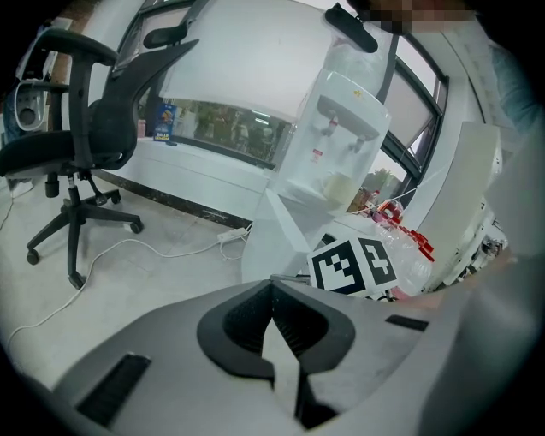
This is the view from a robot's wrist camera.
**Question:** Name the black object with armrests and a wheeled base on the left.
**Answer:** It is an office chair.

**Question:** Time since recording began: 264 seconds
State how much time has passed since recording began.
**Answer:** 264 seconds have passed since recording began.

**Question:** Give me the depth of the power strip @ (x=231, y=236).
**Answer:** 28.3 inches

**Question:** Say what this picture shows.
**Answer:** A wide-angle view from a gripper-mounted camera shows an indoor room with furniture and an appliance near the windows.

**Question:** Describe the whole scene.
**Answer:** The fisheye view looks across a room with a pale floor, white walls and dark-framed windows. A black office chair stands on the left, and a white water dispenser stands near the middle with a cable running across the floor. The grey gripper fills the foreground, next to a white block with black square markings.

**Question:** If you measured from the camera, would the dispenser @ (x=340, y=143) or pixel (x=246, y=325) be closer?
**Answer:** pixel (x=246, y=325)

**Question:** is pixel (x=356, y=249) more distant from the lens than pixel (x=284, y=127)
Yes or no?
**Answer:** no

